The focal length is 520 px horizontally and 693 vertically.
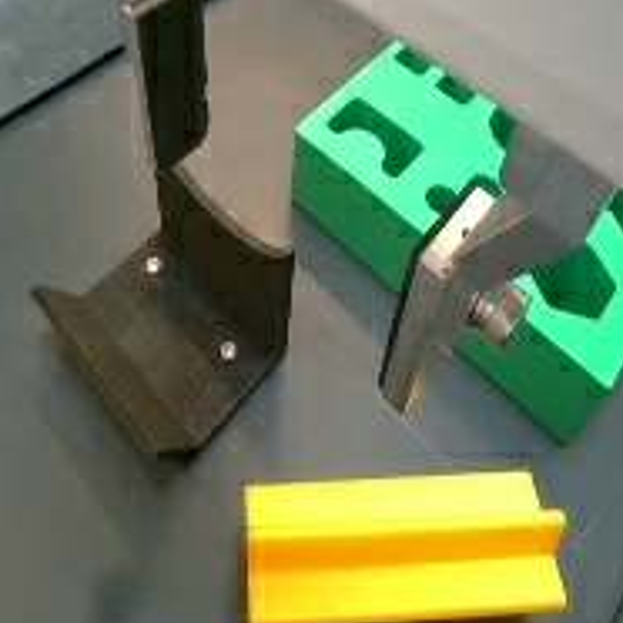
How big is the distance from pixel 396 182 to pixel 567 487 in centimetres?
17.6

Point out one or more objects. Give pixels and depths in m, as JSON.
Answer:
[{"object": "fixture", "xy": [175, 336], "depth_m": 0.333}, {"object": "board", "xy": [370, 195], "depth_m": 0.355}]

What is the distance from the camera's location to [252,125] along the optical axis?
453 millimetres

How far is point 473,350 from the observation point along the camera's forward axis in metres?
0.351

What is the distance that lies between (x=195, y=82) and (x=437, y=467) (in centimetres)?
22.7

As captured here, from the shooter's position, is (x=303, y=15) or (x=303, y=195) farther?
(x=303, y=15)

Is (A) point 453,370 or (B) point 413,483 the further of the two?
(A) point 453,370

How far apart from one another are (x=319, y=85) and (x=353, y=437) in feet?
0.891

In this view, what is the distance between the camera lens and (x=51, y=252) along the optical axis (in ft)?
1.193

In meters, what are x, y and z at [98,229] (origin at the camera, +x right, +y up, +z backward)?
(-0.159, 0.046, -0.380)

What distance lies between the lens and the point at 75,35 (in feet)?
1.491

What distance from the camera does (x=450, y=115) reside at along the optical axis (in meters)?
0.400

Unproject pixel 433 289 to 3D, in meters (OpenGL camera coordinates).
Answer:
(0.026, 0.003, -0.116)

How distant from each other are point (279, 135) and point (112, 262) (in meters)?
0.167

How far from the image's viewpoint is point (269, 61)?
500 millimetres

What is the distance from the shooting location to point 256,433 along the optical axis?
315 mm

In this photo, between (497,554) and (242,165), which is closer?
(497,554)

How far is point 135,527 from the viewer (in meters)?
0.279
